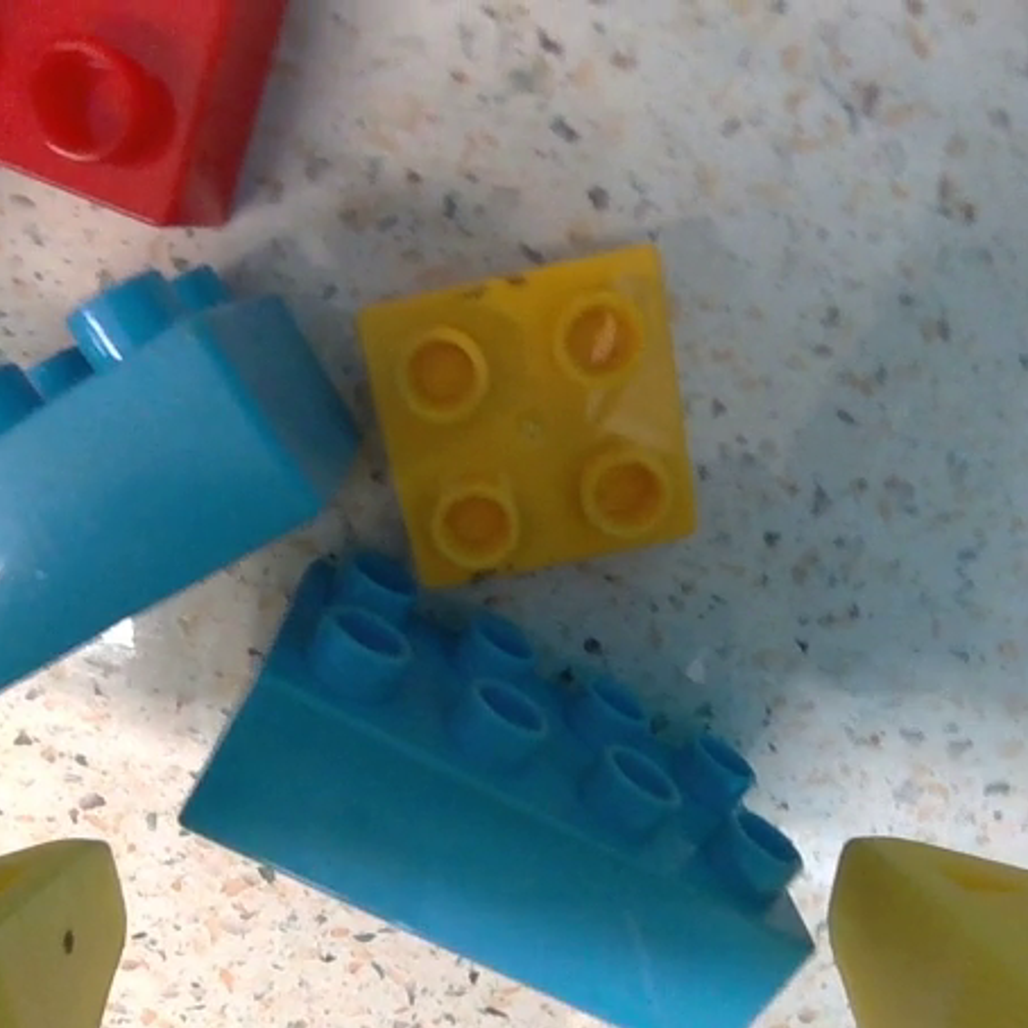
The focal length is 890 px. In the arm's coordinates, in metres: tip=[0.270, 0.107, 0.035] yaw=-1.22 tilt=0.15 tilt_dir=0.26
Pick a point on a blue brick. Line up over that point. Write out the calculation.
Blue brick: at (503, 838)
Going straight down, the gripper lands at: (474, 881)
Error right in the image ~ 0.002 m
Error up in the image ~ 0.009 m
Image right, in the arm's axes = (cos(yaw), sin(yaw)) = (cos(-1.22), sin(-1.22)) = (0.344, -0.939)
Image up, in the arm's axes = (-sin(yaw), cos(yaw)) = (0.939, 0.344)
Move = error right * image right + error up * image up = 0.002 * (0.344, -0.939) + 0.009 * (0.939, 0.344) = (0.009, 0.001) m
Target = tip + move = (0.270, 0.107) + (0.009, 0.001) = (0.279, 0.108) m
Distance to move = sqrt(0.009**2 + 0.001**2) = 0.009 m
Lined up before the move (within 0.02 m)? 0.009 < 0.02, so yes
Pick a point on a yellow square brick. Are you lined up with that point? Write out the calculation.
Yellow square brick: at (526, 408)
Going straight down, the gripper lands at: (474, 881)
Error right in the image ~ 0.005 m
Error up in the image ~ 0.047 m
Image right, in the arm's axes = (cos(yaw), sin(yaw)) = (cos(-1.22), sin(-1.22)) = (0.344, -0.939)
Image up, in the arm's axes = (-sin(yaw), cos(yaw)) = (0.939, 0.344)
Move = error right * image right + error up * image up = 0.005 * (0.344, -0.939) + 0.047 * (0.939, 0.344) = (0.046, 0.011) m
Target = tip + move = (0.270, 0.107) + (0.046, 0.011) = (0.316, 0.118) m
Distance to move = sqrt(0.046**2 + 0.011**2) = 0.047 m
Lined up (within 0.02 m)? 0.047 >= 0.02, so no
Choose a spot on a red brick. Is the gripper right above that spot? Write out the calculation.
Red brick: at (50, 80)
Going straight down, the gripper lands at: (474, 881)
Error right in the image ~ -0.035 m
Error up in the image ~ 0.077 m
Image right, in the arm's axes = (cos(yaw), sin(yaw)) = (cos(-1.22), sin(-1.22)) = (0.344, -0.939)
Image up, in the arm's axes = (-sin(yaw), cos(yaw)) = (0.939, 0.344)
Move = error right * image right + error up * image up = -0.035 * (0.344, -0.939) + 0.077 * (0.939, 0.344) = (0.060, 0.059) m
Target = tip + move = (0.270, 0.107) + (0.060, 0.059) = (0.330, 0.166) m
Distance to move = sqrt(0.060**2 + 0.059**2) = 0.084 m
Lined up (within 0.02 m)? 0.084 >= 0.02, so no
